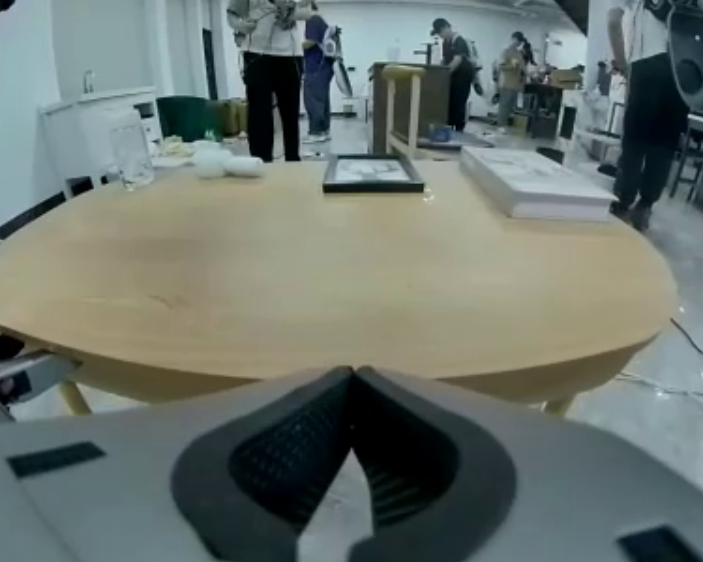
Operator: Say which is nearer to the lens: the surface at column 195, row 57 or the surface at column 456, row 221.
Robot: surface at column 456, row 221
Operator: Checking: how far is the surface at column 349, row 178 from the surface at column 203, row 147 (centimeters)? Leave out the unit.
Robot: 208
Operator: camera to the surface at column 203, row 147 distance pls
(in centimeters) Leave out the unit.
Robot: 191
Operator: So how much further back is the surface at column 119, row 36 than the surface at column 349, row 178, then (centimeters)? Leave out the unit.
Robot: 143
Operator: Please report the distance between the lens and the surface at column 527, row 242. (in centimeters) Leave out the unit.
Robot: 28
